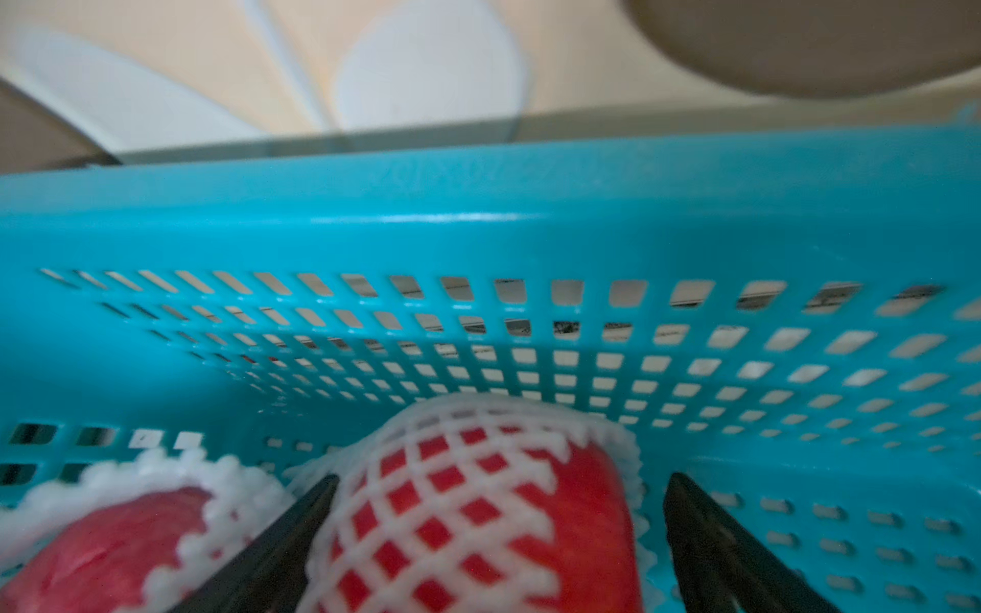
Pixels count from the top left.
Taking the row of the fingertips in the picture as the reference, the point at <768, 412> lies above it.
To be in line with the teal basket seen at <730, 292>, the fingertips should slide 1.6 in right.
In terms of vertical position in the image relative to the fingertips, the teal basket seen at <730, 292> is further up.
